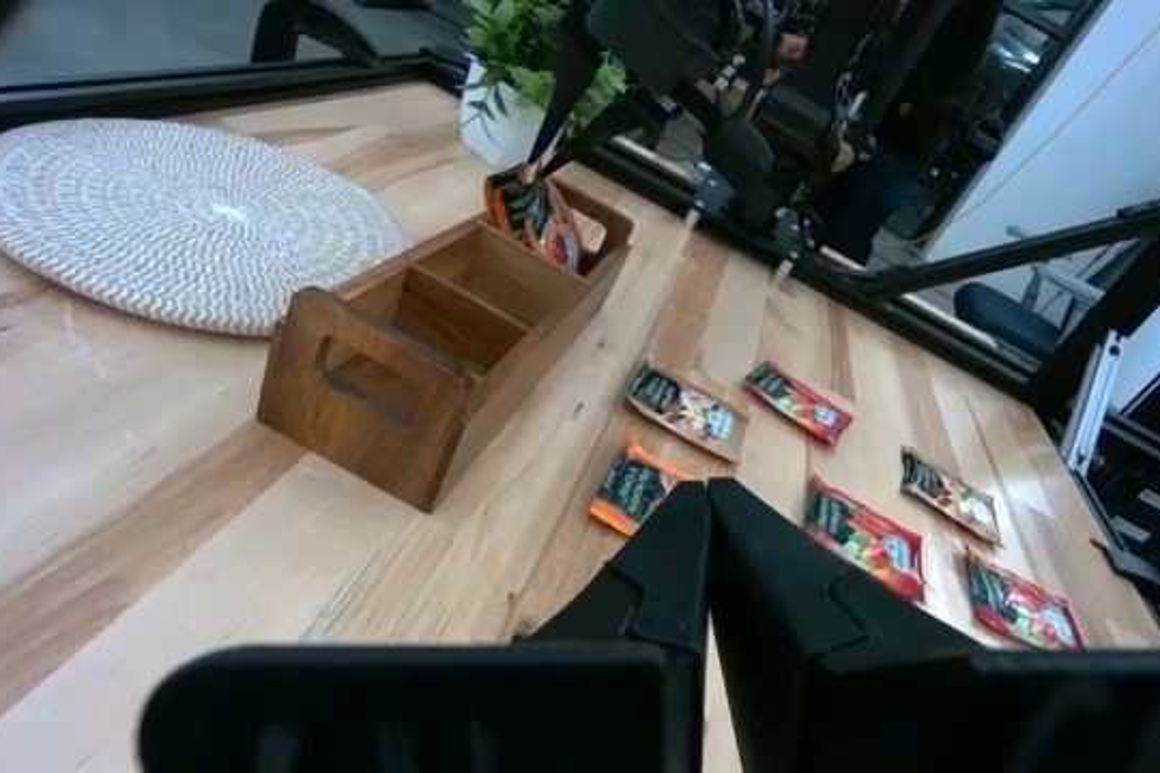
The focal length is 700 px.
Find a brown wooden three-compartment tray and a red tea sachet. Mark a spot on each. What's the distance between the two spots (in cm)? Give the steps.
Brown wooden three-compartment tray: at (415, 353), depth ≈ 24.2 cm
Red tea sachet: at (849, 529), depth ≈ 39.2 cm
Gap in the image plane ≈ 21.5 cm
Depth gap = 39.2 − 24.2 = 15.0 cm
Straight-line distance = √(gap in the image plane² + depth gap²) = √(21.5² + 15.0²) = 26.2 cm
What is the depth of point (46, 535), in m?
0.204
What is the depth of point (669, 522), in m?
0.088
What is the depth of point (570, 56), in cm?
36.2
